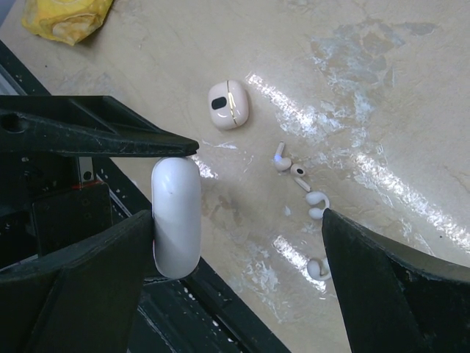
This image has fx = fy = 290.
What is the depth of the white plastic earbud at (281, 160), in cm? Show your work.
Physical span ~ 2.4 cm
Edges: (277, 148), (285, 170)
Apparent span = sqrt((285 - 277)**2 + (170 - 148)**2) = 23 px
Distance = focal length * physical span / apparent span = 290 * 2.4 / 23 = 30.3 cm
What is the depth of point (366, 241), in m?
0.098
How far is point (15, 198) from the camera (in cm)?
15.4
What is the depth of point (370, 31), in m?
0.293
